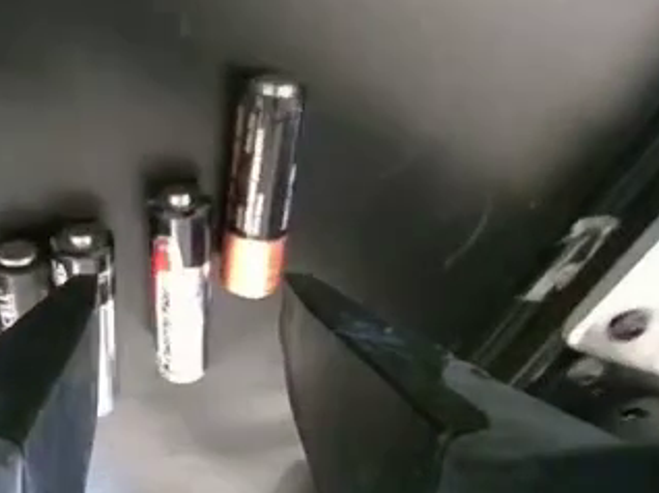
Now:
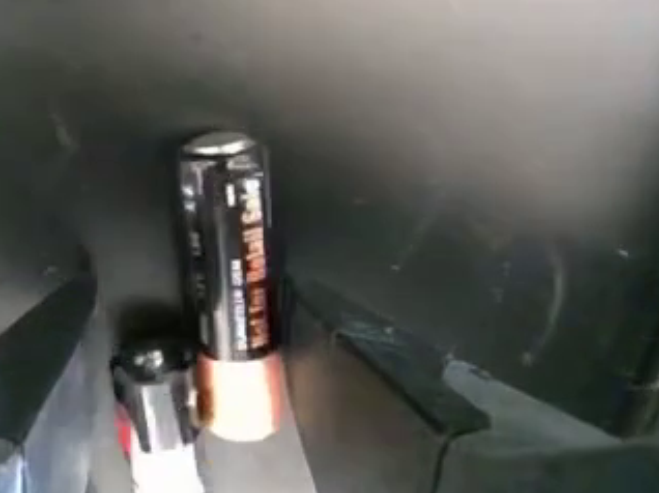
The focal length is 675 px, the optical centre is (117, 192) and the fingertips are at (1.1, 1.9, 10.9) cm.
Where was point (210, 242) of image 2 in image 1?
[253, 155]
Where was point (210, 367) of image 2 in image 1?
[232, 239]
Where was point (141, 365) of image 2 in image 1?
[174, 204]
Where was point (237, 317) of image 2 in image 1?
[262, 212]
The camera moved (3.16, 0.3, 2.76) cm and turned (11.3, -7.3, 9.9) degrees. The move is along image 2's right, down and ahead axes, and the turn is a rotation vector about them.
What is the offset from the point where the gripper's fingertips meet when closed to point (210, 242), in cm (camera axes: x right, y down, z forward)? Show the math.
Match in image 1: (253, 155)
Lens distortion: small
Corrected for the turn = (253, 155) rotated by (-11.3, 7.3, -9.9) degrees = (349, 258)
Disparity in x = 349 - 210 = 139 px
Pixels from centre = 349 - 117 = 232 px
Depth = (focal length · move right - pixels from centre · move ahead) / disparity = (675 · 3.16 - 232 · 2.76) / 139 = (2133 - 640.32) / 139 = 1492.68 / 139 = 10.7 cm
Right of the camera = (x - centre x) · depth / focal length = (210 - 117) · 10.7 / 675 = 1.5 cm
Down from the camera = (y - centre y) · depth / focal length = (242 - 192) · 10.7 / 675 = 0.8 cm
From the fingertips = (right, down, depth) - fingertips = (1.5, 0.8, 10.7) - (1.1, 1.9, 10.9) = (0.4, -1.1, -0.2) cm
Would the fingertips close on that exact spot? maybe
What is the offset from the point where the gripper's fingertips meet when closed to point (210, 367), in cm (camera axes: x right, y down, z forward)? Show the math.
Match in image 1: (232, 239)
Lens distortion: small
Corrected for the turn = (232, 239) rotated by (-11.3, 7.3, -9.9) degrees = (347, 350)
Disparity in x = 347 - 210 = 137 px
Pixels from centre = 347 - 117 = 230 px
Depth = (focal length · move right - pixels from centre · move ahead) / disparity = (675 · 3.16 - 230 · 2.76) / 137 = (2133 - 634.8) / 137 = 1498.2 / 137 = 10.9 cm
Right of the camera = (x - centre x) · depth / focal length = (210 - 117) · 10.9 / 675 = 1.5 cm
Down from the camera = (y - centre y) · depth / focal length = (367 - 192) · 10.9 / 675 = 2.8 cm
From the fingertips = (right, down, depth) - fingertips = (1.5, 2.8, 10.9) - (1.1, 1.9, 10.9) = (0.4, 0.9, 0.0) cm
Would the fingertips close on that exact spot? yes
